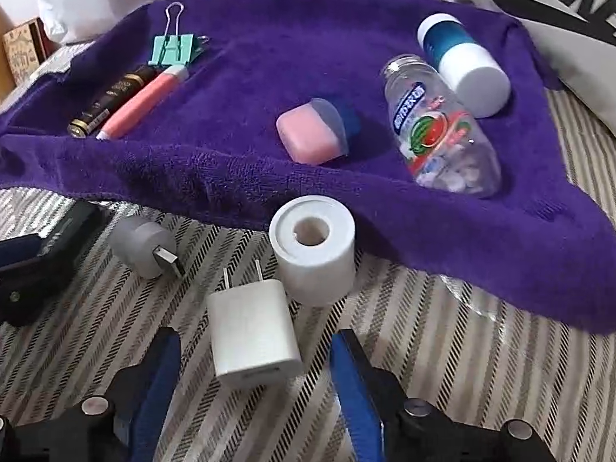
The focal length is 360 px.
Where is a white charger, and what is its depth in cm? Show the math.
Pixel: (255, 349)
Edges: (210, 335), (290, 316)
Size in pixels = sqrt((290 - 210)^2 + (335 - 316)^2) = 82 px
Physical size ≈ 2.5 cm
Distance from the camera = focal length * physical size / size in pixels = 360 * 2.5 / 82 = 11.0 cm
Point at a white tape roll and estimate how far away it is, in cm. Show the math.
Pixel: (313, 230)
Edges: (312, 195), (312, 305)
Size in pixels = 305 - 195 = 110 px
Physical size ≈ 4.0 cm
Distance from the camera = focal length * physical size / size in pixels = 360 * 4.0 / 110 = 13.1 cm
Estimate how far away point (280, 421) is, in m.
0.113
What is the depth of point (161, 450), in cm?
11.3
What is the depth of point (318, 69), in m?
0.215
